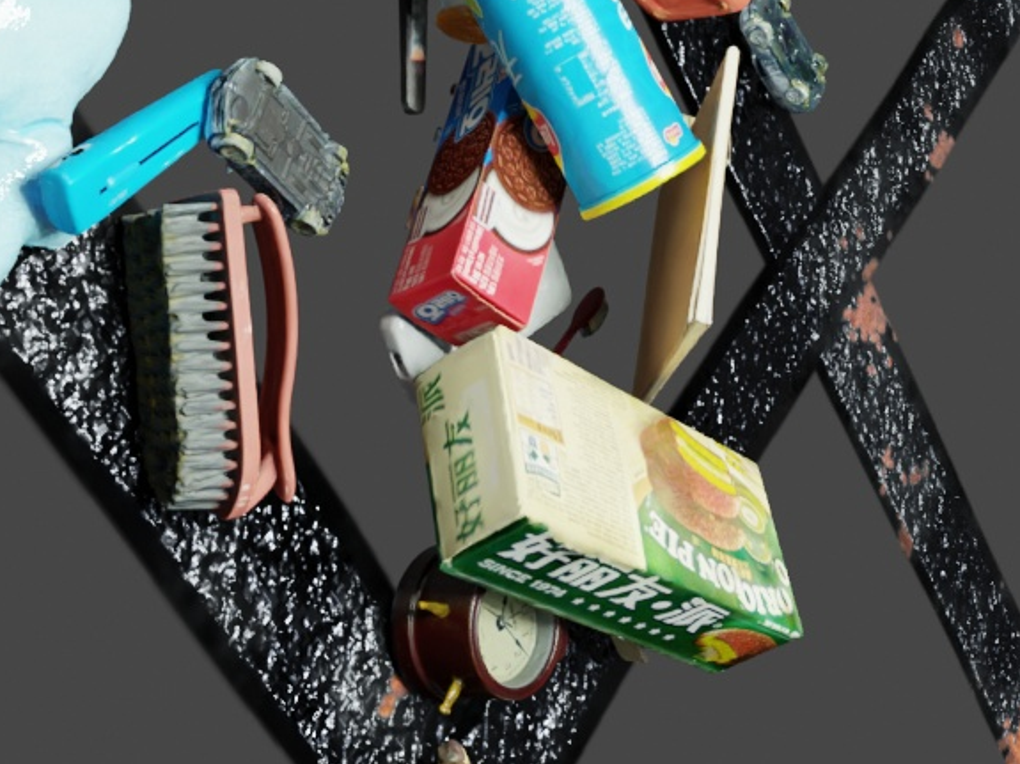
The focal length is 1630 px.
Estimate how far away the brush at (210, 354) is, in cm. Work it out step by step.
Edges: (202, 195), (237, 519)
True size parallel to the image plane ~ 14.6 cm
Size in pixels = sqrt((237 - 202)**2 + (519 - 195)**2) = 326 px
Distance from the camera = focal length * true size / size in pixels = 1630 * 14.6 / 326 = 73.0 cm
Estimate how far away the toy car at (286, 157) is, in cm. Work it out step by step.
Edges: (216, 80), (342, 207)
True size parallel to the image plane ~ 8.6 cm
Size in pixels = sqrt((342 - 216)**2 + (207 - 80)**2) = 179 px
Distance from the camera = focal length * true size / size in pixels = 1630 * 8.6 / 179 = 78.3 cm
